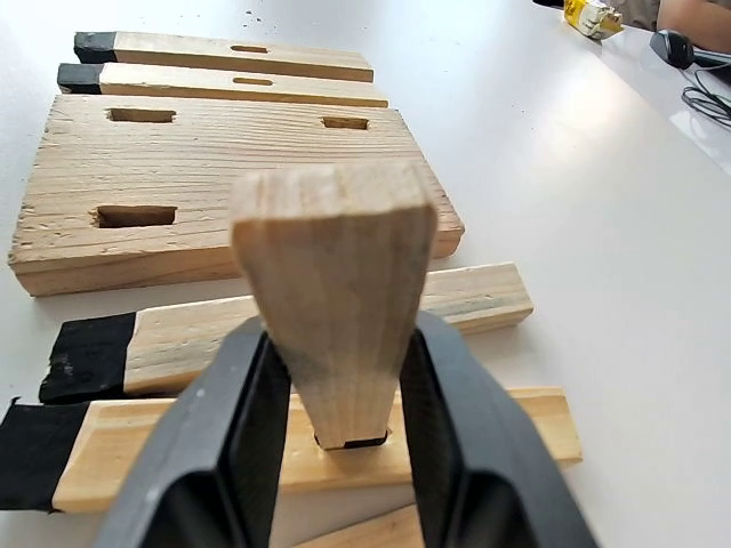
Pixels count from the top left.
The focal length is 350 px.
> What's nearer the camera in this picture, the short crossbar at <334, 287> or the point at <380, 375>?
short crossbar at <334, 287>
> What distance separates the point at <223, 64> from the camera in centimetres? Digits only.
27.0
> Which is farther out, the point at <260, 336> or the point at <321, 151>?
point at <321, 151>
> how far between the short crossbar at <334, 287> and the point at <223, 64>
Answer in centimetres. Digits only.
29.3
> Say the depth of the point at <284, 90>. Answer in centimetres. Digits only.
25.4
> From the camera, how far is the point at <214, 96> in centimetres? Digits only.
24.2
